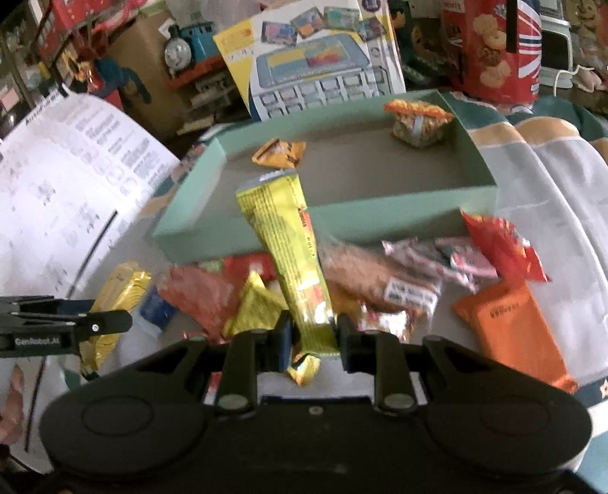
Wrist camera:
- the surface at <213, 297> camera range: 0.26m
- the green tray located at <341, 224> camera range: 0.26m
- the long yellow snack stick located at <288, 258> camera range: 0.11m
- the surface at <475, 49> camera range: 0.32m
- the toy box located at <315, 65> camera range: 0.42m
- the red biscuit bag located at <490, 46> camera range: 0.30m
